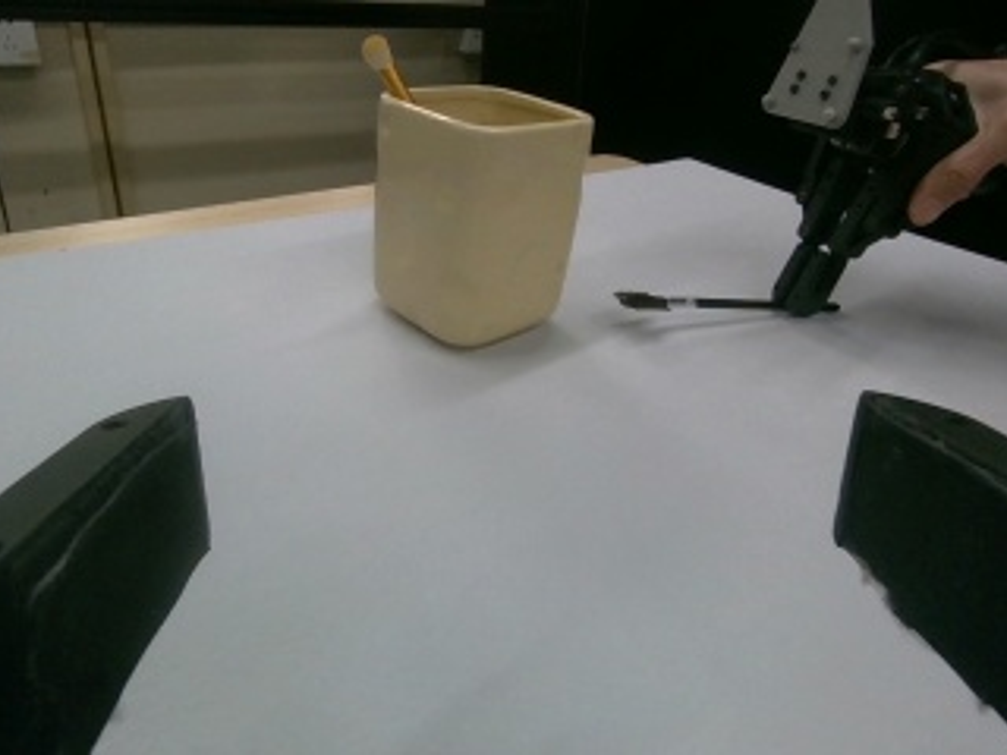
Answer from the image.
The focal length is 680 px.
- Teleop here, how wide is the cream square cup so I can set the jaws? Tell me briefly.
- The cream square cup: about 97 millimeters.
